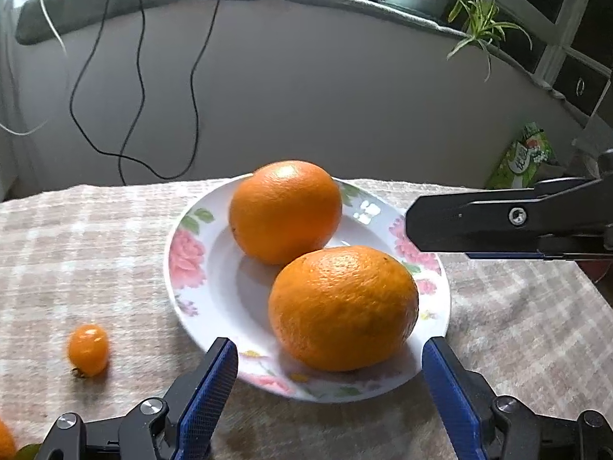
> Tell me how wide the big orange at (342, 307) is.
roughly 6.8 centimeters
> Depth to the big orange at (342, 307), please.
roughly 12.6 centimeters
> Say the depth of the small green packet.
roughly 76.9 centimeters
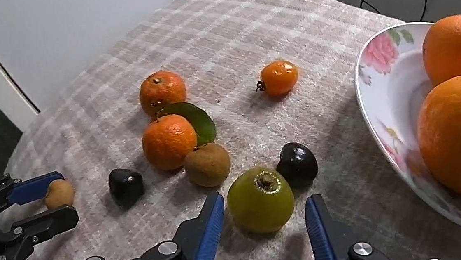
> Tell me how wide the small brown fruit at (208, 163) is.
roughly 2.7 centimeters
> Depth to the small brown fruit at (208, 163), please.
roughly 14.0 centimeters
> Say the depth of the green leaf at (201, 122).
roughly 17.4 centimeters
